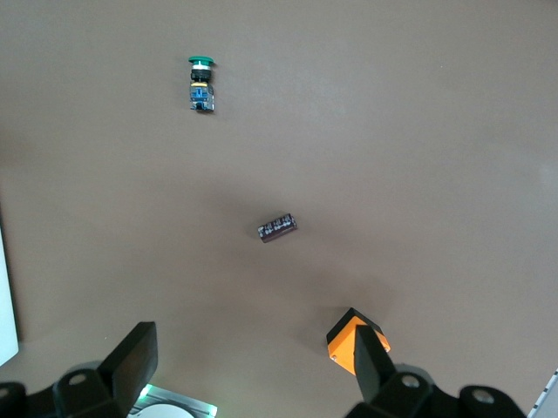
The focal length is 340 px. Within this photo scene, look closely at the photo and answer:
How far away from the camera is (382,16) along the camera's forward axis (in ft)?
1.686

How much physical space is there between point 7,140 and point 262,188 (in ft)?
1.452

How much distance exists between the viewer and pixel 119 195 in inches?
22.98

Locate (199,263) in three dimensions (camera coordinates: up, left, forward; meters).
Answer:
(-0.095, 0.147, 0.605)

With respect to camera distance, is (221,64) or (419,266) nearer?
(221,64)

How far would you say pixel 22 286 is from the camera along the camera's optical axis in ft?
2.051

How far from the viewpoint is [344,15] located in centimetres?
51.5

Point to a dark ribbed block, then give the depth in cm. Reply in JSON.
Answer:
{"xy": [278, 227], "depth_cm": 56.1}

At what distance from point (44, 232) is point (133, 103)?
288 millimetres

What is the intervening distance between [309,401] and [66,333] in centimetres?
48.9

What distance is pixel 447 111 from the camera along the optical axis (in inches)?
21.25

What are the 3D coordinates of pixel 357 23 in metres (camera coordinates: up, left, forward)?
(0.288, -0.118, 0.517)

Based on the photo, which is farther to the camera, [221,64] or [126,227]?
[126,227]

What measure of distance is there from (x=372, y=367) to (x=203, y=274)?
1.720ft

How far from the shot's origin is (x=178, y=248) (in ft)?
1.970

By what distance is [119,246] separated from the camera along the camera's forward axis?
60.3 cm

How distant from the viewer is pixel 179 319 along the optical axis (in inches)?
24.79

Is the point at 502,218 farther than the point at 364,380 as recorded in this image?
Yes
